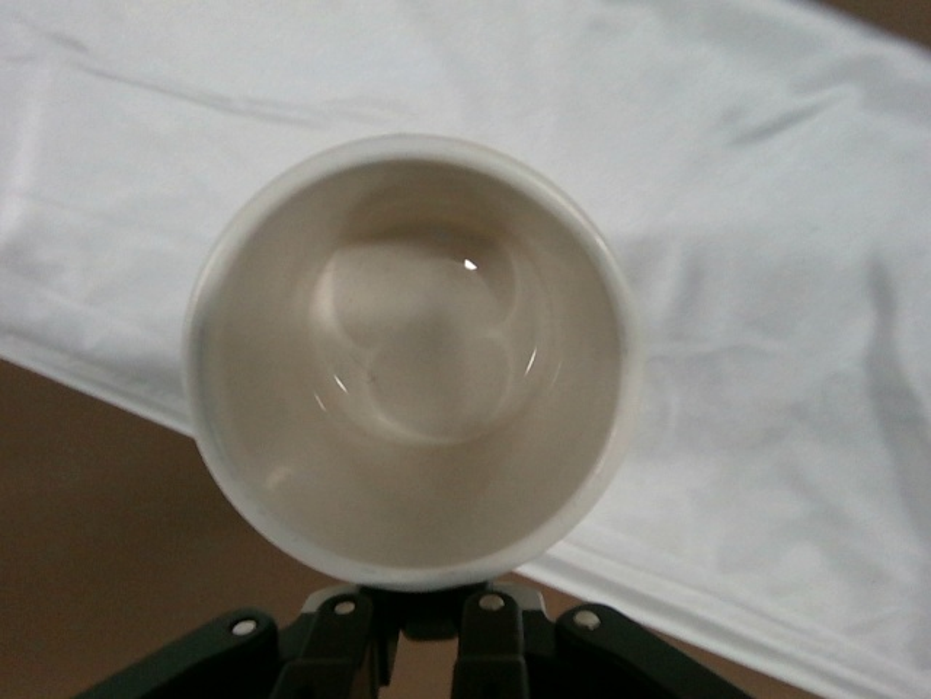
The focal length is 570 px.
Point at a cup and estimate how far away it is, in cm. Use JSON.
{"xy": [415, 357], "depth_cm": 19.1}
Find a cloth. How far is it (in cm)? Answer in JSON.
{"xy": [742, 141], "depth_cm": 31.1}
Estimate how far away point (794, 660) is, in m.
0.356
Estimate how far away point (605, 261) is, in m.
0.129
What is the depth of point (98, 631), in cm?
37.5
